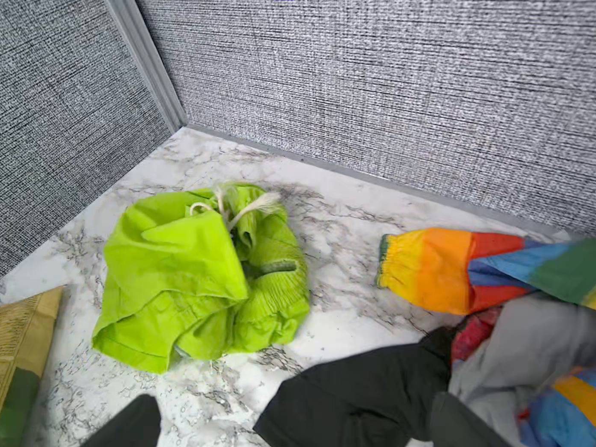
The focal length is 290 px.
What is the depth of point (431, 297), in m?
0.329
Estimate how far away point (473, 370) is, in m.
0.268
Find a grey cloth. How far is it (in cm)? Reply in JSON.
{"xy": [549, 335], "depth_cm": 25.6}
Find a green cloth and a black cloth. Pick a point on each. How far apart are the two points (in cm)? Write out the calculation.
Green cloth: pixel (203, 290), depth ≈ 31.9 cm
Black cloth: pixel (340, 419), depth ≈ 30.5 cm
Difference in the image plane ≈ 19.6 cm
Depth difference = 31.9 - 30.5 = 1.4 cm
Distance = √(difference in the image plane² + depth difference²) = √(19.6² + 1.4²) = 19.6 cm
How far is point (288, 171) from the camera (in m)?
0.559
